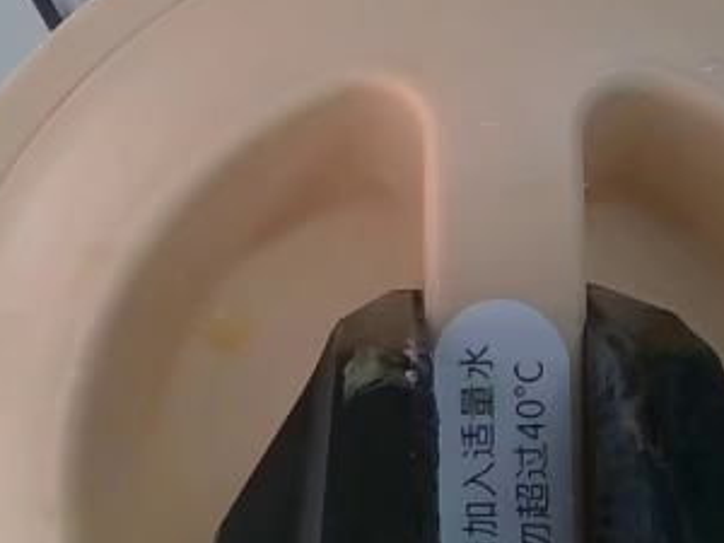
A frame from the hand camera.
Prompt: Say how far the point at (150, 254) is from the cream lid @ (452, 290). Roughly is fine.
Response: around 33 mm

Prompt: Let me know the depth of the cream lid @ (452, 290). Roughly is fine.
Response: around 92 mm

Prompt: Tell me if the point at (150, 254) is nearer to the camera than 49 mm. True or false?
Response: false

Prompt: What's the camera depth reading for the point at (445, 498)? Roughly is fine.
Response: around 87 mm

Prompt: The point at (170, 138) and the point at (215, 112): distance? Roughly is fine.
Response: around 6 mm

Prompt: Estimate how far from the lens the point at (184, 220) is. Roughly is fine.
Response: around 104 mm

